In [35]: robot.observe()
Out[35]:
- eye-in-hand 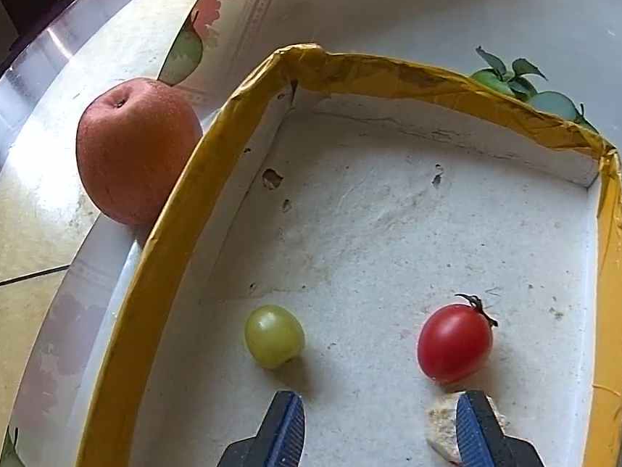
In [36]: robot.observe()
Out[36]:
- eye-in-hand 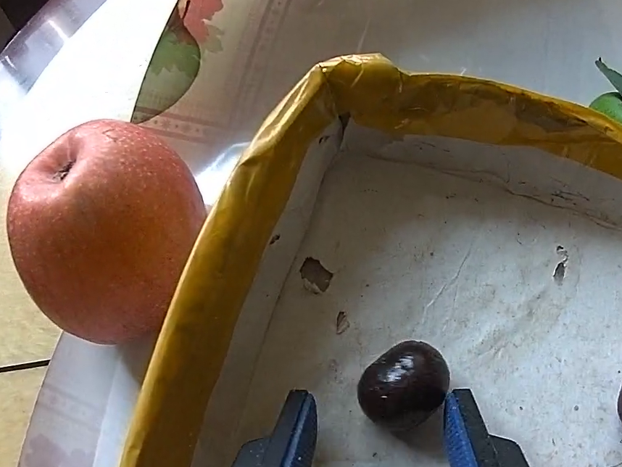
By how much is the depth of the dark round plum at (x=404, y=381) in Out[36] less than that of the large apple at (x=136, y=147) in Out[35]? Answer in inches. 2.1 inches.
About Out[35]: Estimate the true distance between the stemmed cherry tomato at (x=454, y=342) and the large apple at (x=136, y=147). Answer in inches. Approximately 6.4 inches.
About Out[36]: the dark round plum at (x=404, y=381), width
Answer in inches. Approximately 1.1 inches.
